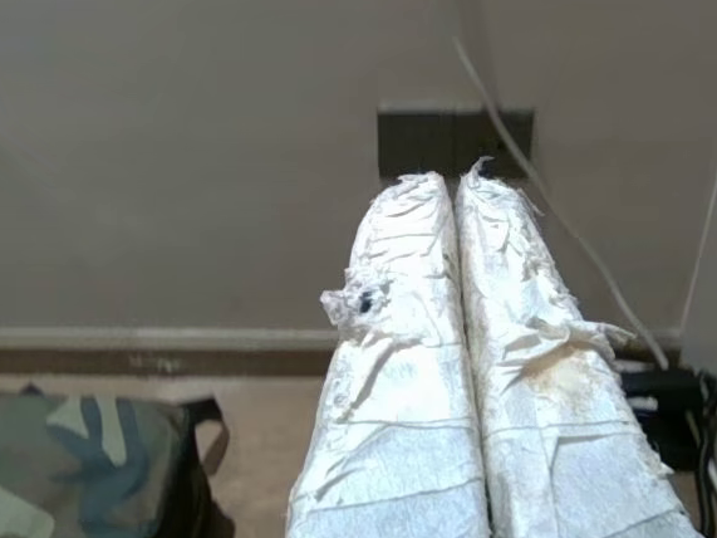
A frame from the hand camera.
By my estimate, the camouflage bag at [14, 474] is 31.6 in from the camera.
The camera sees the surface at [246, 4] at a depth of 33.1 in.
Seen from the camera, the surface at [80, 313] lies at a depth of 43.6 in.
The vector from the surface at [652, 42] to the surface at [23, 57] has a length of 26.8 in.
Looking through the camera, the surface at [23, 57] is about 34.9 in away.
Measured from the camera, the closer of the surface at [652, 42] and the surface at [25, 368] is the surface at [652, 42].
Out of the surface at [652, 337] and the surface at [603, 84], closest to the camera is the surface at [603, 84].
Between the camouflage bag at [14, 474] and the surface at [652, 337], the distance is 31.2 in.
